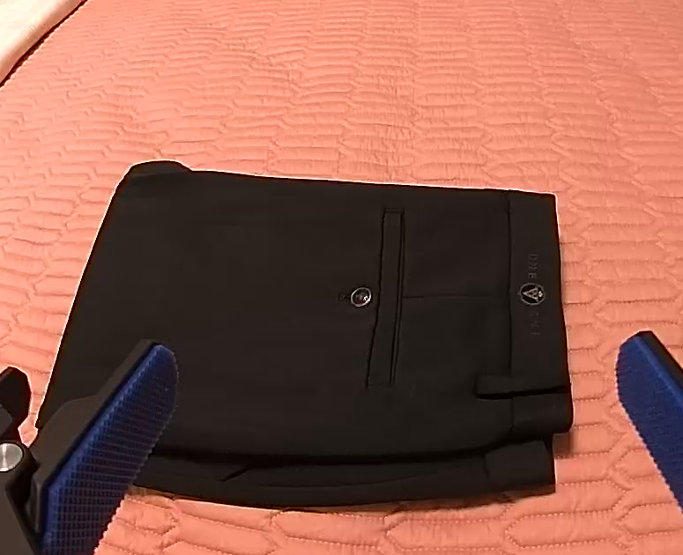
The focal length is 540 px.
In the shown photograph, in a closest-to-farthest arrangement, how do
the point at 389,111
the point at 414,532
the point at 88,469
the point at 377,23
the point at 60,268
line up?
the point at 88,469 < the point at 414,532 < the point at 60,268 < the point at 389,111 < the point at 377,23

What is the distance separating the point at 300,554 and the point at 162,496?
9.2 cm

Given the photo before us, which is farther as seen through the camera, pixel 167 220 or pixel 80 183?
pixel 80 183

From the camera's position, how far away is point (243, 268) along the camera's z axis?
376 millimetres

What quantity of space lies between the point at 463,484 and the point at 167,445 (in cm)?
17.0

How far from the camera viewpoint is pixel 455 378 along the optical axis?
30.3 centimetres

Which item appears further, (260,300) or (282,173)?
(282,173)

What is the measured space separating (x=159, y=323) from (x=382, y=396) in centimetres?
15.7

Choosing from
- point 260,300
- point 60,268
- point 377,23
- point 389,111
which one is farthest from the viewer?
point 377,23

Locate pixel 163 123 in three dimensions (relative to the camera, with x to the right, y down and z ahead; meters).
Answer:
(-0.200, -0.163, 0.567)

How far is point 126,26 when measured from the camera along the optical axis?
75.5 centimetres

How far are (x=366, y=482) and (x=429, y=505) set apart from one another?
38 mm

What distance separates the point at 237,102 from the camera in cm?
57.6

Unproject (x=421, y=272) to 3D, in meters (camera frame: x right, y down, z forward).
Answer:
(0.051, -0.003, 0.351)

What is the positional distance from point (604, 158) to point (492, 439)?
0.300 m

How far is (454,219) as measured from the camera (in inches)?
14.46

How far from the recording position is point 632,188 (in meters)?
0.419

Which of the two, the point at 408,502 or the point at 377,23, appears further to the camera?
the point at 377,23

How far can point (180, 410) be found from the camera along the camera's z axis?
0.314 meters

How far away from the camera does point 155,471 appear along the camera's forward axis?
308 mm

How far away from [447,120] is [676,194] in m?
0.231

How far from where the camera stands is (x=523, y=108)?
506 mm

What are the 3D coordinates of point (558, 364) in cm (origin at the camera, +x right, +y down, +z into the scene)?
(12.1, 5.3, 29.3)
